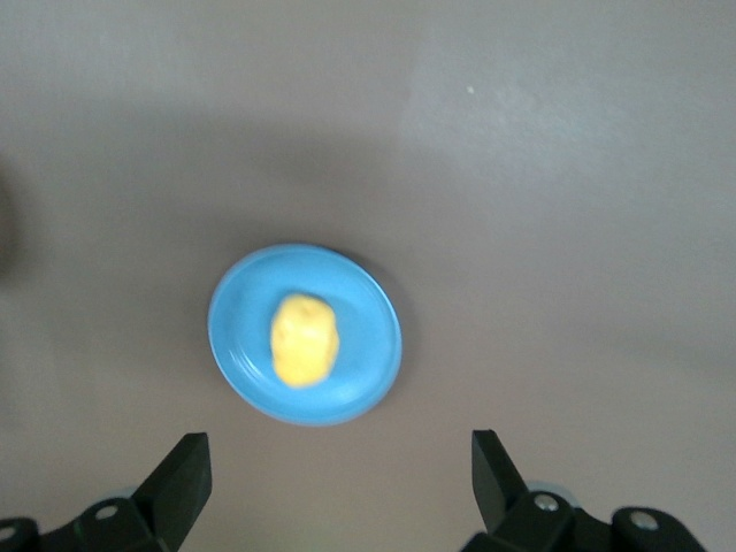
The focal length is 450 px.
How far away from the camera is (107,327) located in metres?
0.506

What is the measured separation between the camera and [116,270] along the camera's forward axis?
0.482m

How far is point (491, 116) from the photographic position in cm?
39.6

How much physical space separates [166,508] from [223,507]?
52.8cm

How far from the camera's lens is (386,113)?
404mm

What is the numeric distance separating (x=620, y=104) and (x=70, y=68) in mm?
506

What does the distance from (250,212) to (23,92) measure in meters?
0.248

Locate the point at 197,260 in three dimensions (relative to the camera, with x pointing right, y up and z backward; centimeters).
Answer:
(-18.3, 1.8, -46.8)

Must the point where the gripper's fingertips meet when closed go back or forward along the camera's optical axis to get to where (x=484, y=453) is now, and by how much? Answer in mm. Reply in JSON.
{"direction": "back", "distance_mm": 33}

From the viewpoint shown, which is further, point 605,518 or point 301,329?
point 605,518

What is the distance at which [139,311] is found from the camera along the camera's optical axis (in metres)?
0.495

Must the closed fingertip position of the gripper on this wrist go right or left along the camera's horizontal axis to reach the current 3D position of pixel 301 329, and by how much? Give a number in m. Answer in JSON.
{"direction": "left", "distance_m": 0.055}

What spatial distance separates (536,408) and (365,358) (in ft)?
0.638

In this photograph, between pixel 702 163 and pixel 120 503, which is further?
pixel 702 163

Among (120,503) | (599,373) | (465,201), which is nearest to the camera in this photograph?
(120,503)

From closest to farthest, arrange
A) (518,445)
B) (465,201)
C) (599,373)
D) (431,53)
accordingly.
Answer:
(431,53) → (465,201) → (599,373) → (518,445)

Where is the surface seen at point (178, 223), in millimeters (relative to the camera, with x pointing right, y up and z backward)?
(-198, 56, -458)

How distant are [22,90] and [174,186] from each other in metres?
0.170

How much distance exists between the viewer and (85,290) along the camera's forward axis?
494mm

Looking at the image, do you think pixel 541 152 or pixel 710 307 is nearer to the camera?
pixel 541 152

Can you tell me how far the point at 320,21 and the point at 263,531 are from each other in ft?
1.953

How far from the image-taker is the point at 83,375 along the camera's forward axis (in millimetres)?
530

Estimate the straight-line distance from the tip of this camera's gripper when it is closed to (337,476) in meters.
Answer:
0.416

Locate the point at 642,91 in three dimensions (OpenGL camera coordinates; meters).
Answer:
(0.232, 0.160, -0.377)

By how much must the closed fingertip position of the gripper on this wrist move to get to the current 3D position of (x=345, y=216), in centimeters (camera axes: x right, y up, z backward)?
(-1.4, 12.0, -27.3)

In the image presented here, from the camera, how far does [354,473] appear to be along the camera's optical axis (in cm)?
53.2

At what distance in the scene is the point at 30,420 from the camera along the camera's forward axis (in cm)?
55.9
